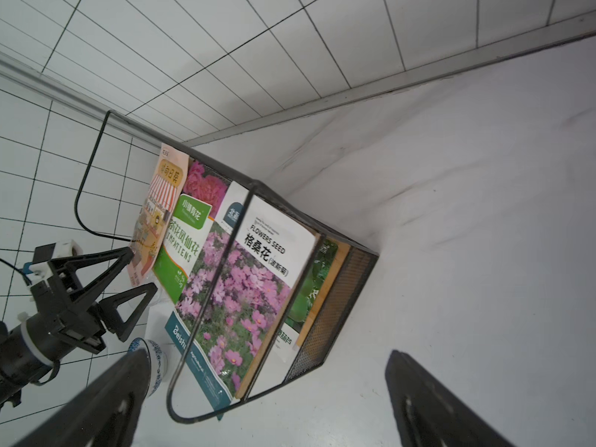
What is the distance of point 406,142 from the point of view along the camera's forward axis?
1.120 feet

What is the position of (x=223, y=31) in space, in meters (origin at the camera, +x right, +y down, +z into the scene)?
(-0.103, -0.246, 0.333)

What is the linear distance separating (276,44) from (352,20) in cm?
10.3

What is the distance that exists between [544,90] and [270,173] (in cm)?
34.5

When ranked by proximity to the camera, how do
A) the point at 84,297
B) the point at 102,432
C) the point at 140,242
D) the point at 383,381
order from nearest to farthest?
the point at 102,432, the point at 84,297, the point at 383,381, the point at 140,242

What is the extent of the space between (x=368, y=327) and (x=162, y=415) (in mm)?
491

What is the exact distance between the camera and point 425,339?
0.293 meters

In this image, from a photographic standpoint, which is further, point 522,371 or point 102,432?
point 522,371

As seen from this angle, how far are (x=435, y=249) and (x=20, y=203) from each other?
73.8cm

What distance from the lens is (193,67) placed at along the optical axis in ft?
1.326

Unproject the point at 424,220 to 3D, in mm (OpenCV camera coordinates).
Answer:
(145, -4, 314)

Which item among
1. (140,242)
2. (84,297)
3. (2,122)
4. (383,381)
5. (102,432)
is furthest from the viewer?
(2,122)

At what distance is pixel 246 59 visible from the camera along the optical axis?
37.3cm

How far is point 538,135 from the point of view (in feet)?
0.907

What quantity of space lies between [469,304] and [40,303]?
0.438m

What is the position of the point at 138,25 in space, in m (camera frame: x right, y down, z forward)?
(-0.231, -0.265, 0.334)

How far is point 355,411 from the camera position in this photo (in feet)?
1.031

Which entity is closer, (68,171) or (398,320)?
(398,320)

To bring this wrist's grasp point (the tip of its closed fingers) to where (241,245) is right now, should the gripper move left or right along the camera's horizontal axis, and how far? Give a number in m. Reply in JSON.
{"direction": "left", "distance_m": 0.043}

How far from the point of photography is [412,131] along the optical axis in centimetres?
34.0

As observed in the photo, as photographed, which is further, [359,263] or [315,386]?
[315,386]

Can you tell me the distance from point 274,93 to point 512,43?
30.9 cm

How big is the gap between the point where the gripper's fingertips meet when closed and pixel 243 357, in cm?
13.1

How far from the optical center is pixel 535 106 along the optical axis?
282 millimetres

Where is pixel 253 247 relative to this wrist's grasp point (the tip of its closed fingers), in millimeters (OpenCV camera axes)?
(-29, -31, 126)

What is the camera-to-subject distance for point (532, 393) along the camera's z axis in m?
0.246

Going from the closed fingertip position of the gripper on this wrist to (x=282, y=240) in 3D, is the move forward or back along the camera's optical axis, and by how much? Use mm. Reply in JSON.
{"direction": "forward", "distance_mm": 112}
